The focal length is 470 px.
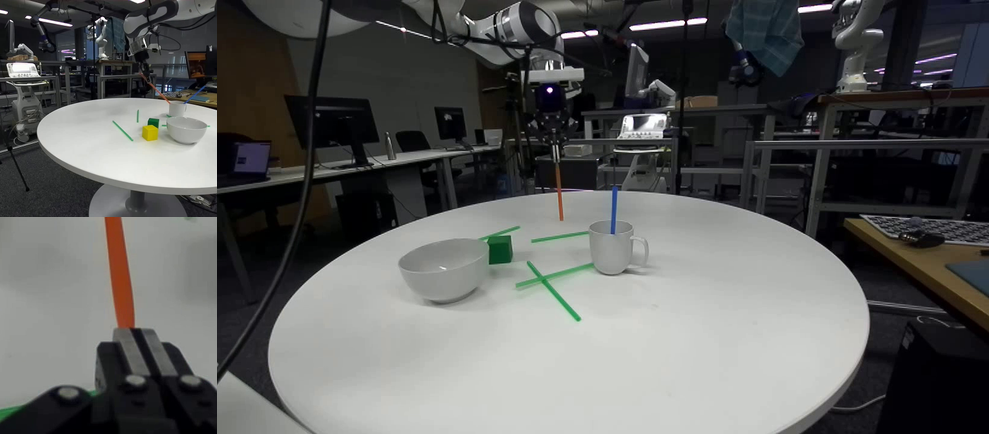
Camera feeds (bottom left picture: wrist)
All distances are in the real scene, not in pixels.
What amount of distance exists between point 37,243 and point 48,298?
4.6 centimetres

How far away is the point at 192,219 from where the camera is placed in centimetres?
39.0

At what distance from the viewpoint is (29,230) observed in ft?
1.234

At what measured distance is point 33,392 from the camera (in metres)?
0.382

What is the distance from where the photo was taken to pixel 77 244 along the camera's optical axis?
0.381 m

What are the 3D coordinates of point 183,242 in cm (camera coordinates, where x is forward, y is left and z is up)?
(39.0, -5.9, 6.7)

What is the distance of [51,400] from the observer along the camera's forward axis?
4.69 inches

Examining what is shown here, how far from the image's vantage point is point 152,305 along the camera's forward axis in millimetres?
389

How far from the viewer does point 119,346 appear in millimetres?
159

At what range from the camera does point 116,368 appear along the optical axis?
0.144m

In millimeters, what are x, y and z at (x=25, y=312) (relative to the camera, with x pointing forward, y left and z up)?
(379, 68, 10)

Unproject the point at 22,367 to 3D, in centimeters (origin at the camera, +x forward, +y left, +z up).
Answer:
(38.0, 7.0, -3.5)

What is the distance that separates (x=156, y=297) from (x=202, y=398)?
0.266 meters

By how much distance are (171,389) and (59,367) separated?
259 mm

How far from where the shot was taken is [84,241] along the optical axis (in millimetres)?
381
